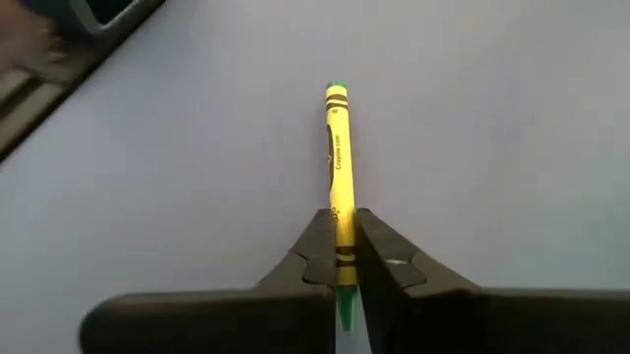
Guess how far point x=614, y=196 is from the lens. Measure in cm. about 15.7 centimeters
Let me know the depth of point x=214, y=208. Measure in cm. about 11.6 centimeters
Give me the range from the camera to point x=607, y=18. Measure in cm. about 22.9 centimeters
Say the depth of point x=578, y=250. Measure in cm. about 13.9 centimeters
